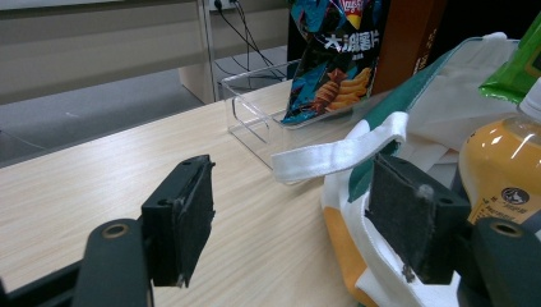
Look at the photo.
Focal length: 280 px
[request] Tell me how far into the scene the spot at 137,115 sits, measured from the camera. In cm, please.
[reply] Approximately 177.5 cm.
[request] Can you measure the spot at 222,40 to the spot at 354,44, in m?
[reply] 1.406 m
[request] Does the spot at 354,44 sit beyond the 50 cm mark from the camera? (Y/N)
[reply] N
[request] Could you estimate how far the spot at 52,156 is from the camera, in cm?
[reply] I'd estimate 36.5 cm.
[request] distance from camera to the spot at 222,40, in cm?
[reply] Looks like 160.6 cm.
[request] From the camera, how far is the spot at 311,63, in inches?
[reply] 14.5 in, roughly.
